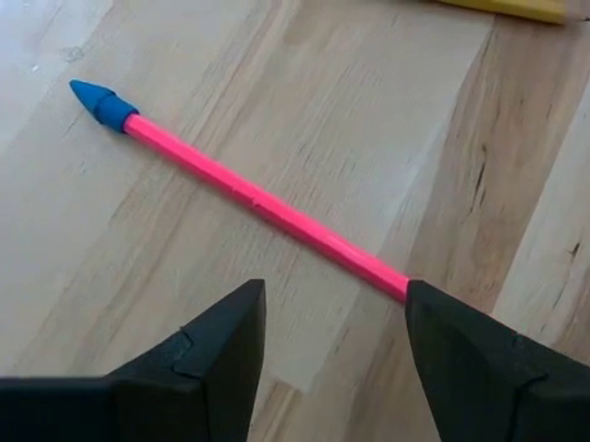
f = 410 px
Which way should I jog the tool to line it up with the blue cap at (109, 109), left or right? left
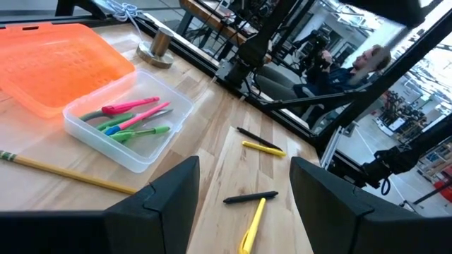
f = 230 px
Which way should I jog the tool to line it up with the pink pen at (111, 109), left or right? left
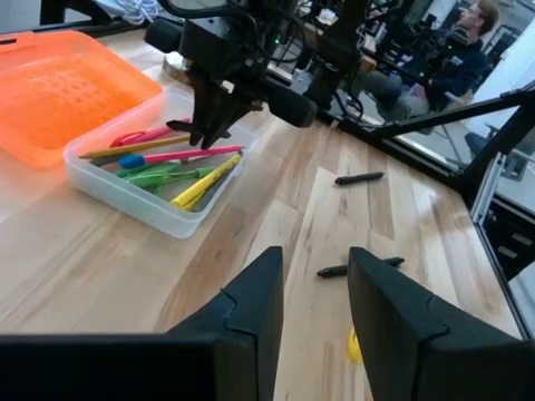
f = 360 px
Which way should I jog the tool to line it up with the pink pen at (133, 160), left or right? left
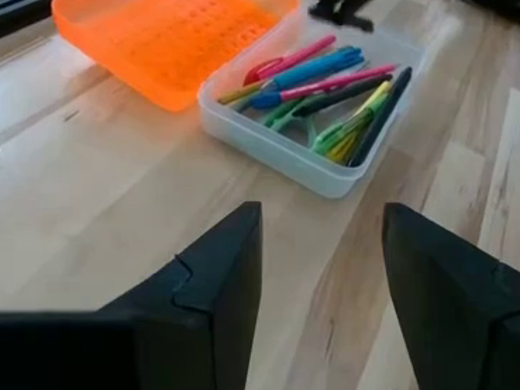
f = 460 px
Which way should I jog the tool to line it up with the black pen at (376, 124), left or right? right
